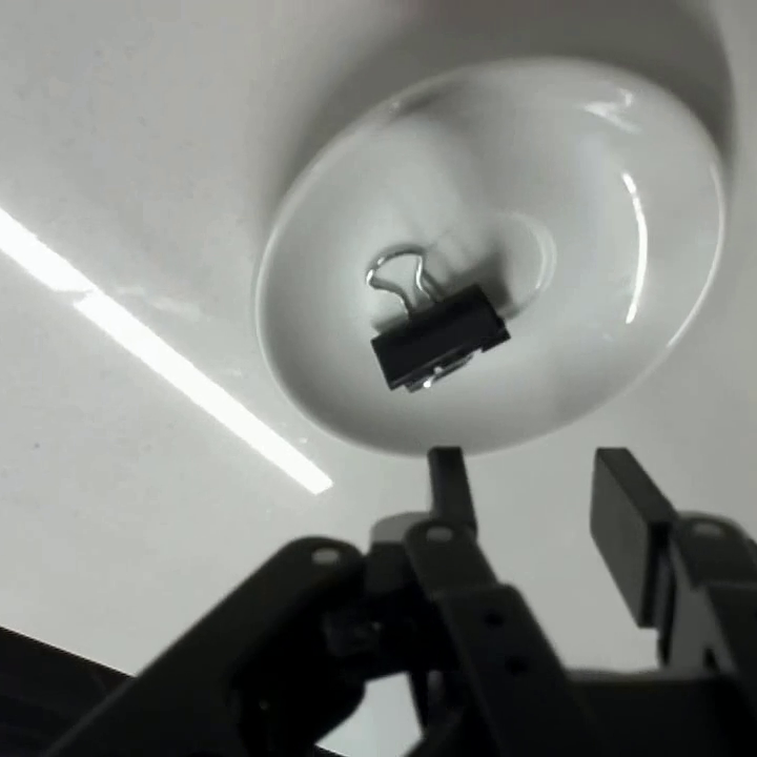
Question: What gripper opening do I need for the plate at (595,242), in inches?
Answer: 4.5 inches

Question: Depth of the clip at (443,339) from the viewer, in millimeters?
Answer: 195 millimeters

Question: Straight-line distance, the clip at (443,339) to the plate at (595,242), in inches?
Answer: 1.8 inches

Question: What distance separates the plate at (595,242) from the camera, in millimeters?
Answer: 198 millimeters

